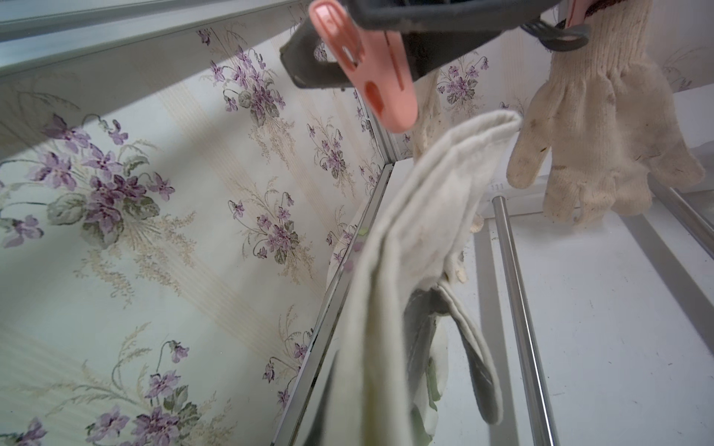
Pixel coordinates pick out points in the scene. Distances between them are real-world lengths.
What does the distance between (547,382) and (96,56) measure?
48.8cm

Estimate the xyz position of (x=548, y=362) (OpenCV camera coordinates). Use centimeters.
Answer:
(18.5, 12.6, 23.7)

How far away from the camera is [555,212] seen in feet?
0.976

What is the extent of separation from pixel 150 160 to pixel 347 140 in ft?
1.307

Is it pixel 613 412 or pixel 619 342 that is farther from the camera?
pixel 619 342

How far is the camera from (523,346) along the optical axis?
228 millimetres

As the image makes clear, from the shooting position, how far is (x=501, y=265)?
0.327 m

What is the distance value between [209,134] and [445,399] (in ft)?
1.250

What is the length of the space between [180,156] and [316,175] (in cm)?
23.3

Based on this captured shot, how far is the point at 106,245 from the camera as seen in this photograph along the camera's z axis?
0.709ft

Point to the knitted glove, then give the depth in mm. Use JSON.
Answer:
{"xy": [592, 127], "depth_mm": 242}

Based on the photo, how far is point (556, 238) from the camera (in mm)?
321

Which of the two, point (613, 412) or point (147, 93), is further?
point (147, 93)

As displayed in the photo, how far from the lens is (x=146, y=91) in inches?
9.96

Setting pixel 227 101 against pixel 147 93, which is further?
pixel 227 101

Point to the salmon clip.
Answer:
[370, 80]

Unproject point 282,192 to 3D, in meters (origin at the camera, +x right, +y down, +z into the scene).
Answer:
(-0.112, -0.041, 0.400)

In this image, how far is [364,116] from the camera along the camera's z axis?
65.3 cm

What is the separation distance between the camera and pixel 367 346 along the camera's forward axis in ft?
0.206

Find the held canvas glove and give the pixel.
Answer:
[406, 231]
